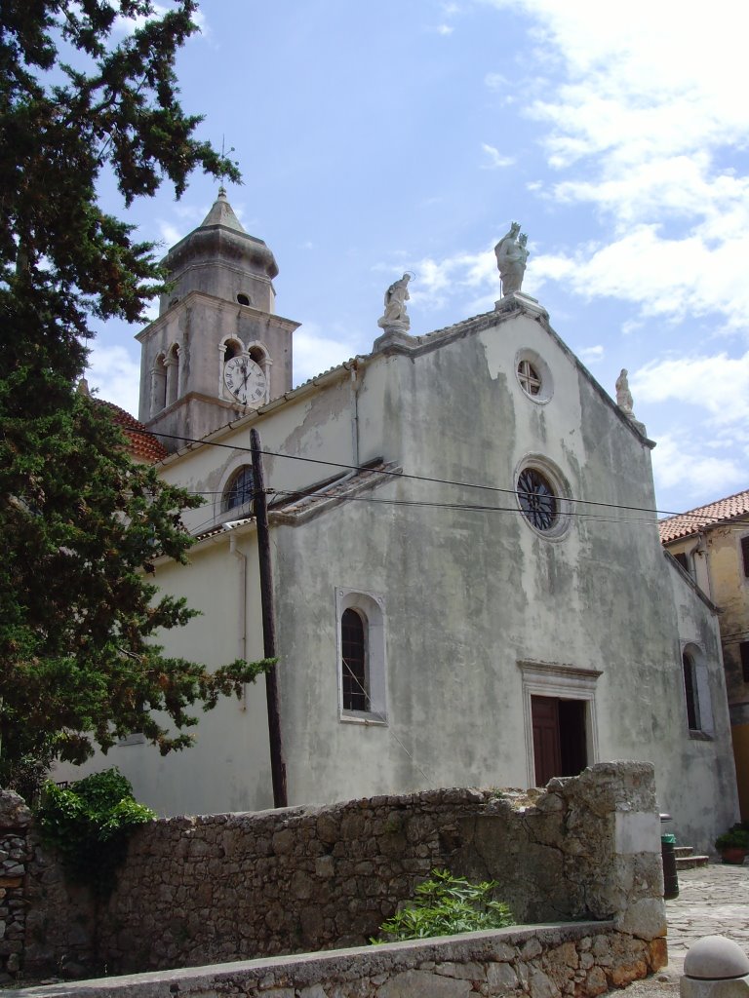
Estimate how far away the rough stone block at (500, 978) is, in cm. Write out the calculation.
Edge pixels: (503, 963), (503, 997)
Real size ≈ 22.3 cm
Size in pixels = 997 − 963 = 34 px
Focal length ≈ 1050 px
Distance from the camera = focal length × real size / size in pixels = 1050 × 22.3 / 34 = 688.7 cm
